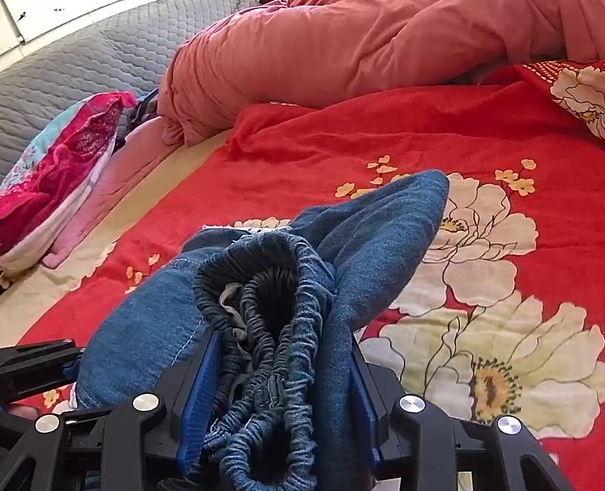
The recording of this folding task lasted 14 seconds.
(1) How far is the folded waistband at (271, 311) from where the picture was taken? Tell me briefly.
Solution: Looks like 12 centimeters.
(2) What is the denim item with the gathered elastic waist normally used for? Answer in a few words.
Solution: Wearing as clothing
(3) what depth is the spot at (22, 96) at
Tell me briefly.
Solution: Depth: 78 centimeters.
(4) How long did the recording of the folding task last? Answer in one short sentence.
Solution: The recording lasted 14 seconds.
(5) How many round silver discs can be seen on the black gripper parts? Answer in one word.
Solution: Four
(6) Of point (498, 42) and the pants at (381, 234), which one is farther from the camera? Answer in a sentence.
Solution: It would be point (498, 42).
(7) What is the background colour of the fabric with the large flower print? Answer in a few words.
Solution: Bright red
